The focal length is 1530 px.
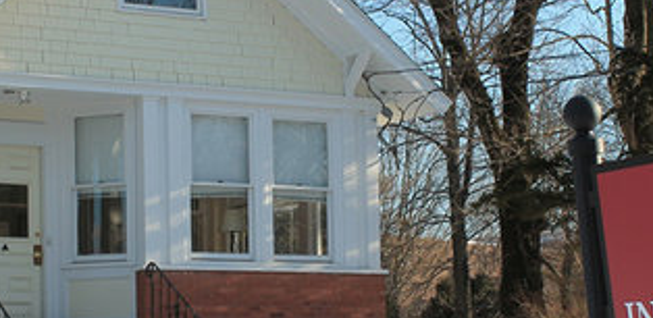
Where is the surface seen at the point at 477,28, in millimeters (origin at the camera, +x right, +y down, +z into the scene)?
(2156, -1876, 22006)

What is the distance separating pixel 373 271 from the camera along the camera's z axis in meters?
17.3

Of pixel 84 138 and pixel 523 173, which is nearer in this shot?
pixel 84 138

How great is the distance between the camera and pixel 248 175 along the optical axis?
1662 centimetres

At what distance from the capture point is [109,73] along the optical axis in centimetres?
1596

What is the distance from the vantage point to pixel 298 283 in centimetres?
1680

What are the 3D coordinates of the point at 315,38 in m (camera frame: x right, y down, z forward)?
(-0.13, -1.37, 17.31)

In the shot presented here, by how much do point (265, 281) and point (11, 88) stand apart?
3.47m

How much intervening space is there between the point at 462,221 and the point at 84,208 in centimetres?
902

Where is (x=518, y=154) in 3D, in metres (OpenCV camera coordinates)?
(2.57, -0.05, 20.51)

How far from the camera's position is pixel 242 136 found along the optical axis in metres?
16.7

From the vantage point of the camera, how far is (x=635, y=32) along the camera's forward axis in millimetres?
20431

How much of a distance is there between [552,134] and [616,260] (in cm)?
1501

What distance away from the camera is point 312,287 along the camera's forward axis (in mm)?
16897

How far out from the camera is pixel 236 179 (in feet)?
54.4

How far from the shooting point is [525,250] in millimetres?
22871

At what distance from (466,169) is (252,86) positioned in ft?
28.0

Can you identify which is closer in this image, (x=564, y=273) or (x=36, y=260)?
(x=36, y=260)

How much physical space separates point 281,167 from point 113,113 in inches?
78.1

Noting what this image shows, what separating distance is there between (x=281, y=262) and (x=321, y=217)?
2.52 ft

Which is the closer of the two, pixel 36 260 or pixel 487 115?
pixel 36 260

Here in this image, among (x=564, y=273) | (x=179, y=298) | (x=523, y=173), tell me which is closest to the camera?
(x=179, y=298)

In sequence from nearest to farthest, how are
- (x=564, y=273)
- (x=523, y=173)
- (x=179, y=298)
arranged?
(x=179, y=298) < (x=523, y=173) < (x=564, y=273)
